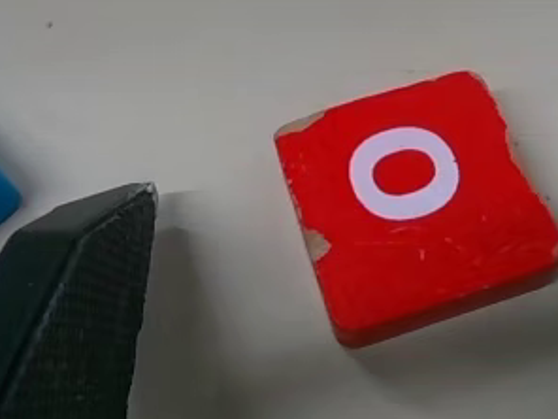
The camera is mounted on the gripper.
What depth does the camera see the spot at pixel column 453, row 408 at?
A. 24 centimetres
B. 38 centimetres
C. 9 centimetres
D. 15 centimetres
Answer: C. 9 centimetres
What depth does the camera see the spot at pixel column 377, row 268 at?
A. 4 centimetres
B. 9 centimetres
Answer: B. 9 centimetres
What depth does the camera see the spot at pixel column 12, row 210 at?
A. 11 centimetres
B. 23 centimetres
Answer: A. 11 centimetres
